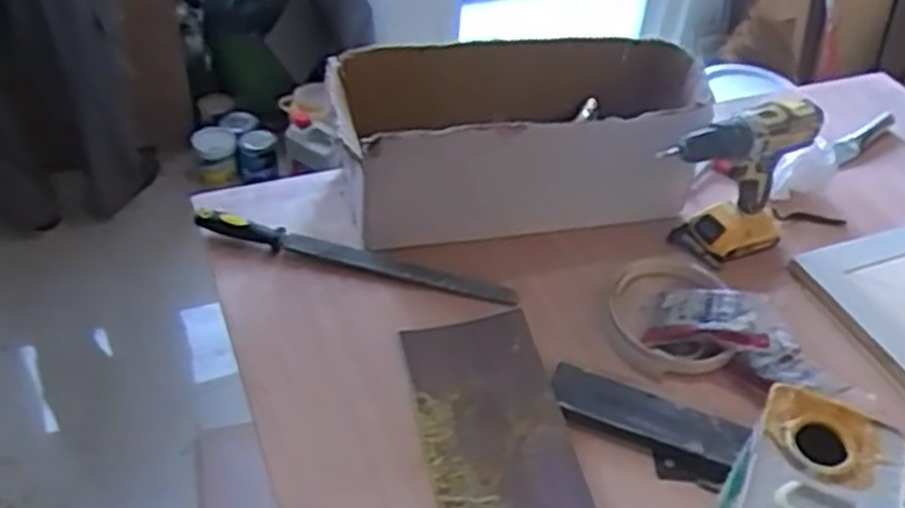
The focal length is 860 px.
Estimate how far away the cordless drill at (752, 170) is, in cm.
108.6
